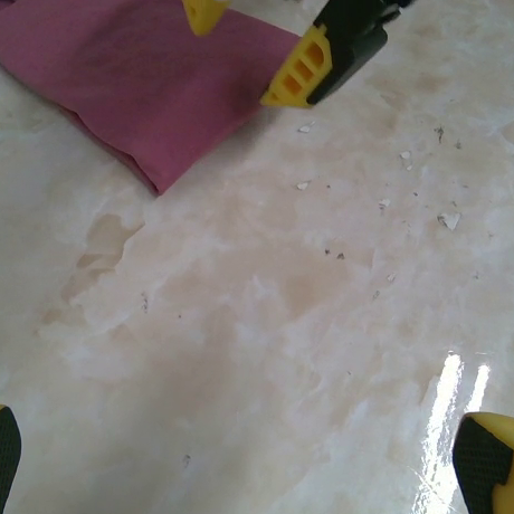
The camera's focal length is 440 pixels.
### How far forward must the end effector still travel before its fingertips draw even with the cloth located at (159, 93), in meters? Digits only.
0.260

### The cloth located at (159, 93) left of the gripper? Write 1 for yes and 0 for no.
1

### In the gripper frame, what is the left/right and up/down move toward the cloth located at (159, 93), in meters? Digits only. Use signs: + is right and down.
[-0.054, -0.049]

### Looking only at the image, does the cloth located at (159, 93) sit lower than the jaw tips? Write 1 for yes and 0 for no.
0

